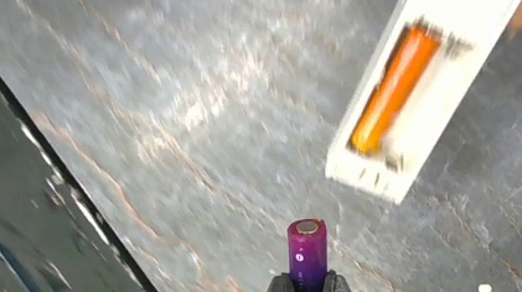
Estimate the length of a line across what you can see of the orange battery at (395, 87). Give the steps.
Real size: about 4.5 cm
Edge pixels: (362, 155), (427, 26)
Size in pixels = sqrt((427 - 362)^2 + (155 - 26)^2) = 144 px
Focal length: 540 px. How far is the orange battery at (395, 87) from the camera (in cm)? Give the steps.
Distance from the camera = focal length * real size / size in pixels = 540 * 4.5 / 144 = 16.9 cm
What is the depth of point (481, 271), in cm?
26.8
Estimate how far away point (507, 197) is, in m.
0.259
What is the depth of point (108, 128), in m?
0.288
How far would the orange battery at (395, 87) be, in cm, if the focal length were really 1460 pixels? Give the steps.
Distance from the camera = focal length * real size / size in pixels = 1460 * 4.5 / 144 = 45.6 cm
